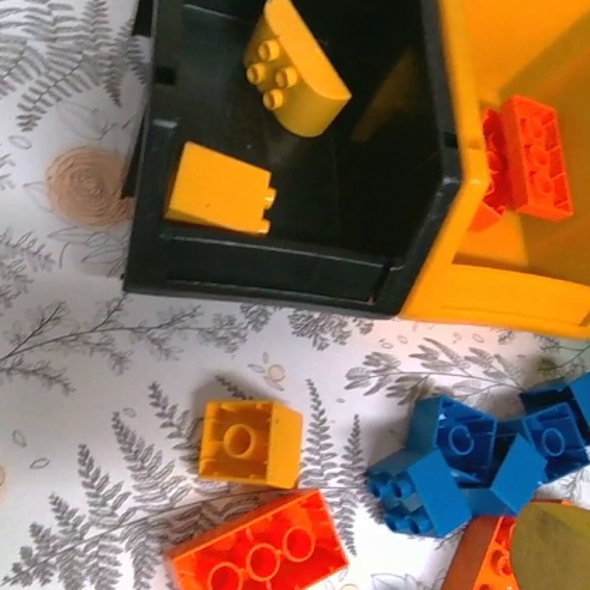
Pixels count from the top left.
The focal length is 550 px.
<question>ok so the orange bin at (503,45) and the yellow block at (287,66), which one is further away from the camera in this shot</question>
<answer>I think the orange bin.</answer>
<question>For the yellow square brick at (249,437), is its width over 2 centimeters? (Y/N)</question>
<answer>Y</answer>
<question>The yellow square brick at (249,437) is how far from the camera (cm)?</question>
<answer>Roughly 21.7 centimeters.</answer>
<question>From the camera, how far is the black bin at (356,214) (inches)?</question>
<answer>Depth: 10.3 inches.</answer>
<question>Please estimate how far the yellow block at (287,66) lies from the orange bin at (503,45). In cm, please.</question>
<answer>13.7 centimeters or so.</answer>
